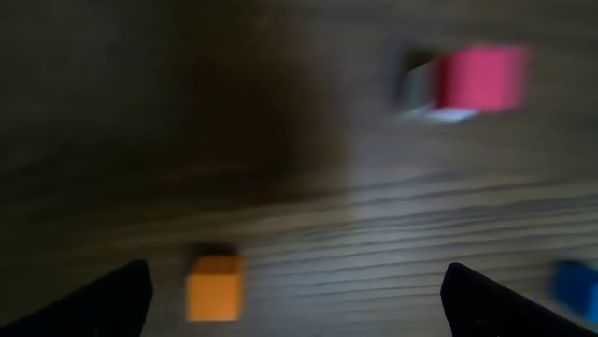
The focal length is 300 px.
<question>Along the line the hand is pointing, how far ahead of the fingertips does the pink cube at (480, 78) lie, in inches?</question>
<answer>Approximately 2.7 in.</answer>
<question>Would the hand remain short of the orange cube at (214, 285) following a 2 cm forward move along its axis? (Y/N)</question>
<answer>Y.</answer>
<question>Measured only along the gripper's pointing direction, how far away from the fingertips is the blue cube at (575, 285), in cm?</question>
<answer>Approximately 7.8 cm.</answer>
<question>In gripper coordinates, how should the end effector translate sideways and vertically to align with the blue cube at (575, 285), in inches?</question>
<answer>Right by 6.9 in / down by 3.0 in.</answer>
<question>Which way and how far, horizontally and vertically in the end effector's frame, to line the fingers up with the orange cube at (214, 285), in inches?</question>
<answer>Left by 1.7 in / down by 2.0 in.</answer>
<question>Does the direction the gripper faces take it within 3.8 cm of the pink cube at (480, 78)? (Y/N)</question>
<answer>N.</answer>
